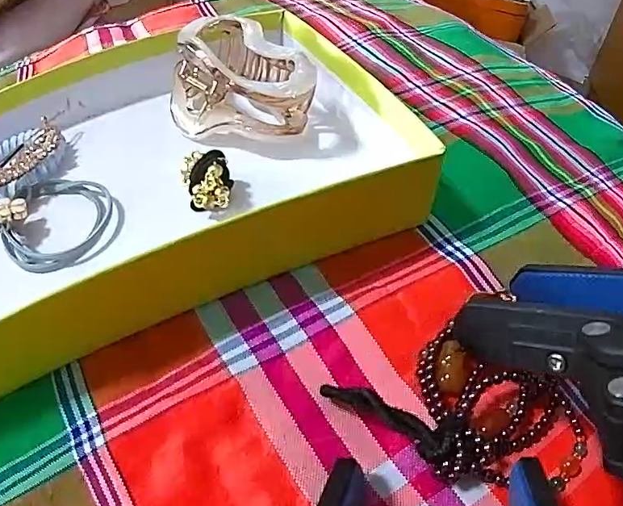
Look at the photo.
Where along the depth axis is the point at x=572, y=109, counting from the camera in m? 0.257
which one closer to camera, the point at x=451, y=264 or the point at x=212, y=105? point at x=451, y=264
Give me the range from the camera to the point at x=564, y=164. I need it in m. 0.217
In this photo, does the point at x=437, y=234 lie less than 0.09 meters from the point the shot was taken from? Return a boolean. False
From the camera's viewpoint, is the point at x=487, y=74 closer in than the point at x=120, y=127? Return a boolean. False
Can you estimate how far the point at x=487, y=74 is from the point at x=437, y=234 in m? 0.145
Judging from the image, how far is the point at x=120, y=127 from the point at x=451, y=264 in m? 0.167
